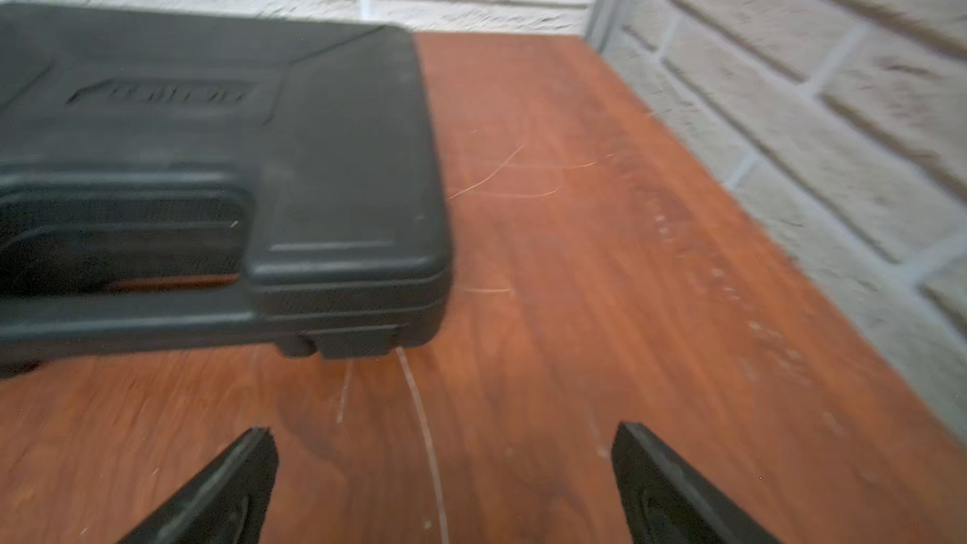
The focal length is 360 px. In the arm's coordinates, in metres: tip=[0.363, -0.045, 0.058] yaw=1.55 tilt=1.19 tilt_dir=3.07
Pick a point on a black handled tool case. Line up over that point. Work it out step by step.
Black handled tool case: pixel (175, 178)
Spot straight below the gripper: (434, 488)
Gap right in the image ≈ -0.103 m
Gap up in the image ≈ 0.078 m
Image right, in the arm's axes = (cos(yaw), sin(yaw)) = (cos(1.55), sin(1.55)) = (0.021, 1.000)
Image up, in the arm's axes = (-sin(yaw), cos(yaw)) = (-1.000, 0.021)
Move = gap right * image right + gap up * image up = -0.103 * (0.021, 1.000) + 0.078 * (-1.000, 0.021) = (-0.080, -0.101) m
New position = tip + move = (0.363, -0.045) + (-0.080, -0.101) = (0.283, -0.146) m
Distance to move = sqrt((-0.080)^2 + (-0.101)^2) = 0.129 m
Lined up before the move (within 0.02 m)? 0.129 >= 0.02, so no
